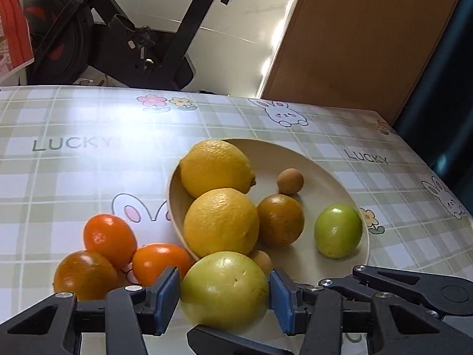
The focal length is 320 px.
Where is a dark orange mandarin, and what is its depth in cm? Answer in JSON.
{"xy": [107, 235], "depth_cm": 20.6}
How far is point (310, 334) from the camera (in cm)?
7.4
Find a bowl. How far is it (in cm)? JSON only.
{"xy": [301, 260], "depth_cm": 26.9}
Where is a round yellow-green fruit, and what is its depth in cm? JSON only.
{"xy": [220, 221], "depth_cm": 21.2}
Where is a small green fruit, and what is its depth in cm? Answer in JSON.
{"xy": [338, 225], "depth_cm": 25.9}
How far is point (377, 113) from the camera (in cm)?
63.4
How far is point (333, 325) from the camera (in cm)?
7.7
